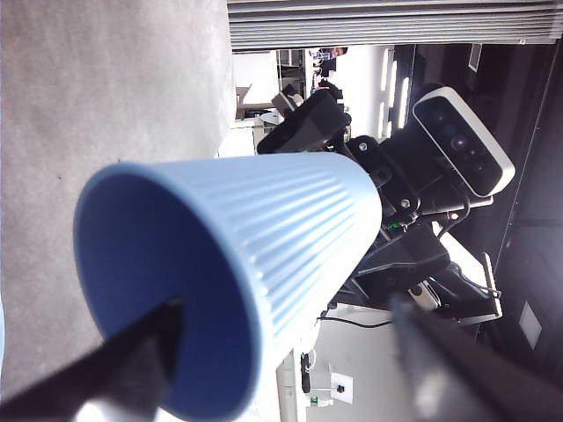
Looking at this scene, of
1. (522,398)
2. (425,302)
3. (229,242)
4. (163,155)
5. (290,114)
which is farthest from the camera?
(163,155)

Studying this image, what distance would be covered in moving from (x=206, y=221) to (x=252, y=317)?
2.6 cm

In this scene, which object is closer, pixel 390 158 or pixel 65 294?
pixel 390 158

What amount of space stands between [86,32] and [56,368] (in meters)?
0.258

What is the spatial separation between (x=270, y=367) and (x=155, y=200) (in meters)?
0.058

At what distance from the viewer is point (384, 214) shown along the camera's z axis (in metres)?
0.263

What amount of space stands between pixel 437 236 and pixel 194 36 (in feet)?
1.585

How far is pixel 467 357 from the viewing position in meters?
0.083

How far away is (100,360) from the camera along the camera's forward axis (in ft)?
0.280

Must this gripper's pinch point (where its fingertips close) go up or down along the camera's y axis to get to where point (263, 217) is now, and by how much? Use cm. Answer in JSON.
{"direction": "up", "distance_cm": 2.8}

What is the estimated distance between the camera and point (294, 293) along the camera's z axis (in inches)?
4.47

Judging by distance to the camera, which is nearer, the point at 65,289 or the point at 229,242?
the point at 229,242

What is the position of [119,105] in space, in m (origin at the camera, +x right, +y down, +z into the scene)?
(-0.157, -0.099, 0.373)

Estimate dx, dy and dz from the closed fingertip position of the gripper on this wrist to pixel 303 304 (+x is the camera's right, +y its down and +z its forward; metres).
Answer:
(0.004, -0.002, -0.004)

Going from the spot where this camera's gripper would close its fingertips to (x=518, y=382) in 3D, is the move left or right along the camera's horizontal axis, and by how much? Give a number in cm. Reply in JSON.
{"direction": "right", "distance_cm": 4.2}

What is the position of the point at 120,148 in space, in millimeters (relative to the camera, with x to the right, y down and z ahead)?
(-157, -60, 376)

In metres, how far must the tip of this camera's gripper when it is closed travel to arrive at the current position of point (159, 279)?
0.044

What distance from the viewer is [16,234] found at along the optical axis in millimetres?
246

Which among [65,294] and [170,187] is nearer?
[170,187]

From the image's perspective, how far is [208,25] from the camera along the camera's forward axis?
663mm

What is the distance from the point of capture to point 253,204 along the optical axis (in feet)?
0.361

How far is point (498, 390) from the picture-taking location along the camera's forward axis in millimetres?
72

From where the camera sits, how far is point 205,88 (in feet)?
2.114

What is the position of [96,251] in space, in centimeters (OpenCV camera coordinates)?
(-5.9, 1.2, 12.4)

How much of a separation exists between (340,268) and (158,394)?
7.3 centimetres

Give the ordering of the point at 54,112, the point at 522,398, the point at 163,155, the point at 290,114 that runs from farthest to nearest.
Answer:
1. the point at 163,155
2. the point at 54,112
3. the point at 290,114
4. the point at 522,398

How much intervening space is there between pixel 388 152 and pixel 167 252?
0.181 meters
